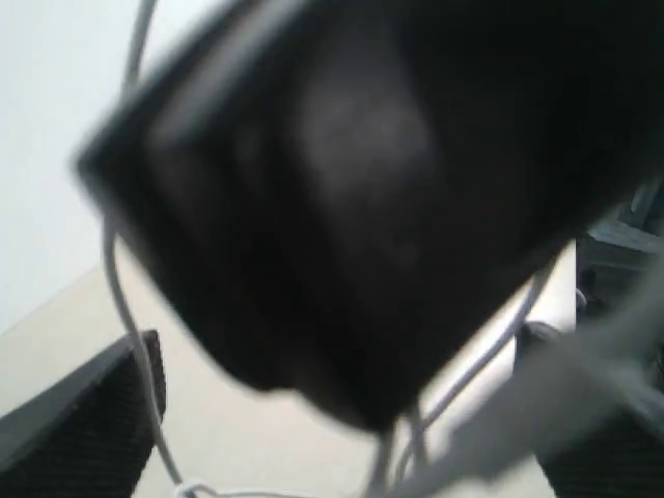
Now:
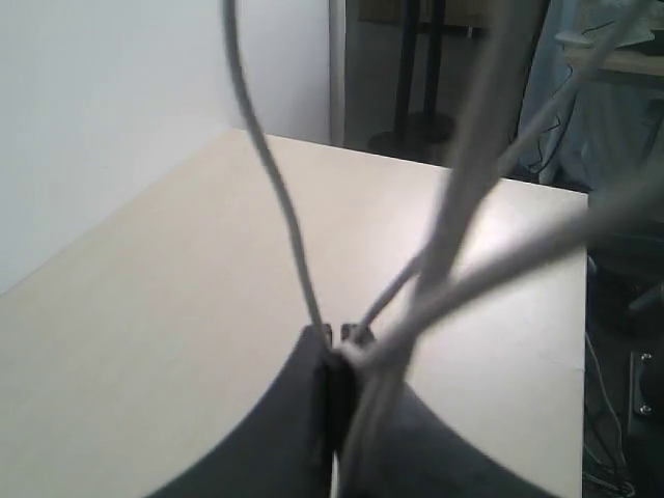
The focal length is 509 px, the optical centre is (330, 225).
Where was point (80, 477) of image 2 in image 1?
out of view
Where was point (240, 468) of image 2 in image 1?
on the gripper
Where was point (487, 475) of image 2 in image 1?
on the gripper
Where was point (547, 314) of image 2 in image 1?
hidden
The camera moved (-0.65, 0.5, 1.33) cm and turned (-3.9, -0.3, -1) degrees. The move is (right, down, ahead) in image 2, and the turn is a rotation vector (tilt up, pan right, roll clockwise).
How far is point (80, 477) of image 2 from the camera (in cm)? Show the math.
In image 1: out of view, so can't triangulate
Estimated depth ≈ 47.6 cm
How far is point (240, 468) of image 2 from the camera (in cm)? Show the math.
In image 1: it moves with the camera, so can't triangulate
Estimated depth ≈ 6.5 cm
